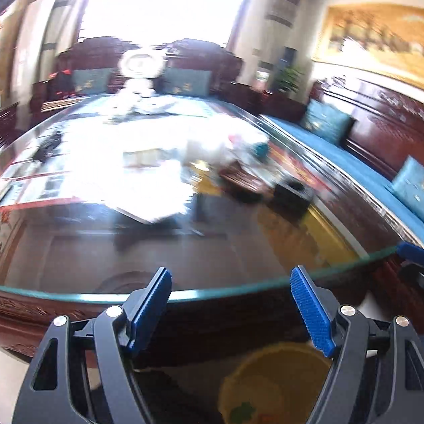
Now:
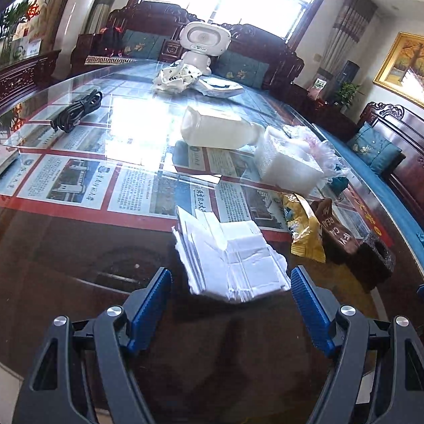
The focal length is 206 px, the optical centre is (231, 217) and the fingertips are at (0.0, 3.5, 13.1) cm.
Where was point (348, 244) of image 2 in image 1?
[260, 189]
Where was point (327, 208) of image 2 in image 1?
[234, 166]
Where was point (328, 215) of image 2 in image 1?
[237, 171]
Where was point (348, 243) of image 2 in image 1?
[260, 187]
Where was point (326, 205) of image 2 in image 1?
[232, 164]
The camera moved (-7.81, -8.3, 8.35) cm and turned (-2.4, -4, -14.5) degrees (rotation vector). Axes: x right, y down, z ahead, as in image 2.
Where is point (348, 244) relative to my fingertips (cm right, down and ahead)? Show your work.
Match in image 1: (260, 189)
Lens distortion: too large to triangulate
Depth ~ 24.0 cm
Right of the camera ~ 15.5 cm
Down from the camera ~ 3.6 cm
From the fingertips = (right, down, depth) - fingertips = (15.5, 3.6, 24.0) - (0.0, 3.5, 13.1) = (15.5, 0.1, 10.9) cm
Between the fingers? no
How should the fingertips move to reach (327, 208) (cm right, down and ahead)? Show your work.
Match in image 1: (234, 166)
Lens distortion: too large to triangulate
Depth ~ 26.2 cm
Right of the camera ~ 13.1 cm
Down from the camera ~ -1.2 cm
From the fingertips = (right, down, depth) - fingertips = (13.1, -1.2, 26.2) - (0.0, 3.5, 13.1) = (13.1, -4.7, 13.1) cm
Between the fingers? no
